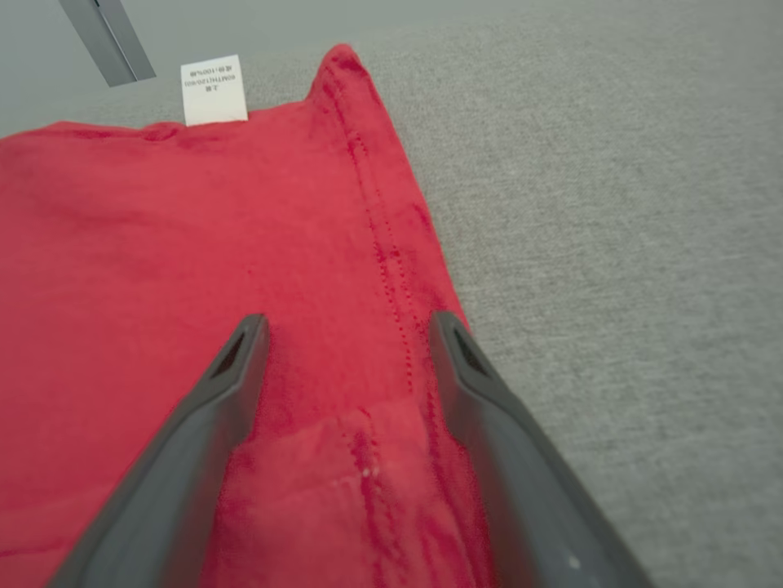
What gripper opening do I need for the small white care label located at (213, 90)? -> 0.026 m
How far from the camera would you say the small white care label located at (213, 90) is? -> 0.173 m
